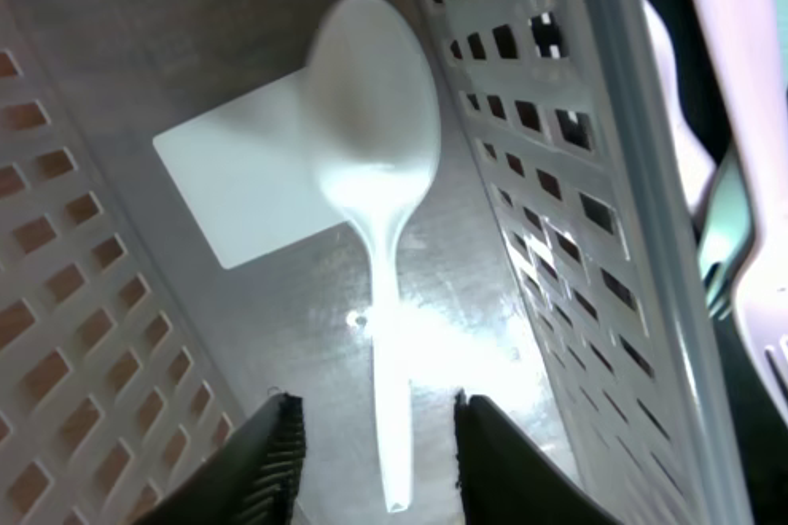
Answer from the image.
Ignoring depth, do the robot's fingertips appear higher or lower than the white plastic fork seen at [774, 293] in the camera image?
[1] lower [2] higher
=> [1] lower
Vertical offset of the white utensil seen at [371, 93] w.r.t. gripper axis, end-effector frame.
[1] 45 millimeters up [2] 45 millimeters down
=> [1] 45 millimeters up
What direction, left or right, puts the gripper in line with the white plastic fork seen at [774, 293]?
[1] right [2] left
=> [1] right
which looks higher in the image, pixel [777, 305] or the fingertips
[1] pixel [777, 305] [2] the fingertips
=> [1] pixel [777, 305]
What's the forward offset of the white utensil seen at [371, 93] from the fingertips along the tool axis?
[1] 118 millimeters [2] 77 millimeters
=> [2] 77 millimeters
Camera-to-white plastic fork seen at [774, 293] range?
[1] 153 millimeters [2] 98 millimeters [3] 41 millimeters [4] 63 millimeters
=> [1] 153 millimeters
